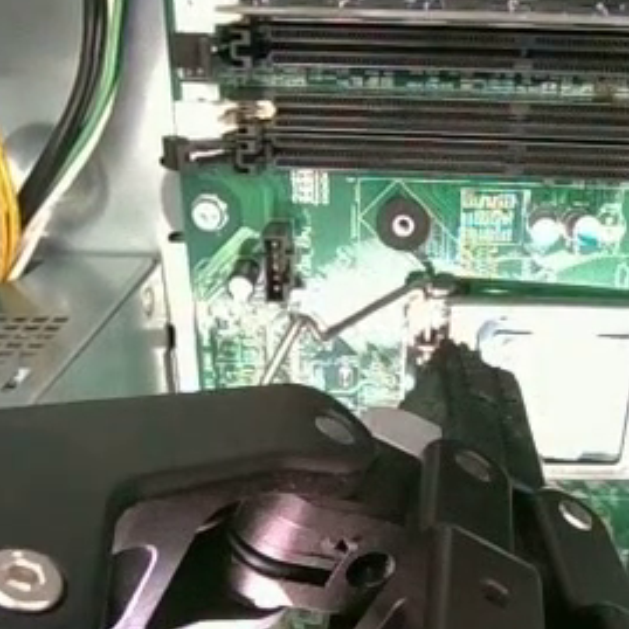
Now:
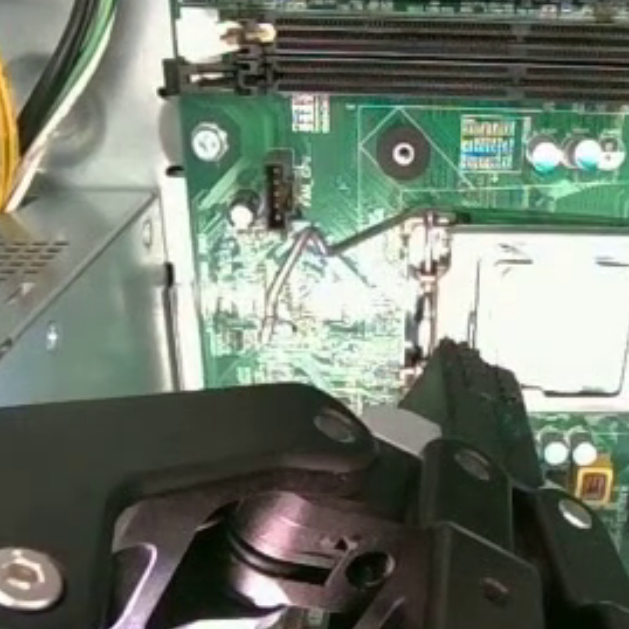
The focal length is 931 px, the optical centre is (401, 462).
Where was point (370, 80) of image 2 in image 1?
[369, 155]
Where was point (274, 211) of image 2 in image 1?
[273, 282]
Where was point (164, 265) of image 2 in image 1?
[166, 327]
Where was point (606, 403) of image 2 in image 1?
[606, 469]
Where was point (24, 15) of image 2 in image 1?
[28, 88]
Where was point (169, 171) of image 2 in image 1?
[171, 237]
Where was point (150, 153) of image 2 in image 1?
[152, 219]
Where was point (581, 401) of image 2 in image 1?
[581, 467]
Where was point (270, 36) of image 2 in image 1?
[269, 113]
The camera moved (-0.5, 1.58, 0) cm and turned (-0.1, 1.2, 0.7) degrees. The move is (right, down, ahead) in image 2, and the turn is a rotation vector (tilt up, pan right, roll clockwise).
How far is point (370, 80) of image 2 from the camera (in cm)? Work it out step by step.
Match in image 1: (369, 155)
Lens distortion: small
With the camera's turn undone = (369, 155) rotated by (0.1, -1.2, -0.7) degrees = (346, 153)
Disparity in y = 153 - 80 = 73 px
Pixels from centre = 153 - 462 = -309 px
Depth = (focal length * move down - pixels from centre * move ahead) / disparity = (931 * 1.58 - (-309) * 0) / 73 = (1470.98 - 0) / 73 = 1470.98 / 73 = 20.2 cm
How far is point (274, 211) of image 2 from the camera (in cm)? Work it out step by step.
Match in image 1: (273, 282)
Lens distortion: small
With the camera's turn undone = (273, 282) rotated by (0.1, -1.2, -0.7) degrees = (251, 281)
Disparity in y = 281 - 211 = 70 px
Pixels from centre = 281 - 462 = -181 px
Depth = (focal length * move down - pixels from centre * move ahead) / disparity = (931 * 1.58 - (-181) * 0) / 70 = (1470.98 - 0) / 70 = 1470.98 / 70 = 21.0 cm
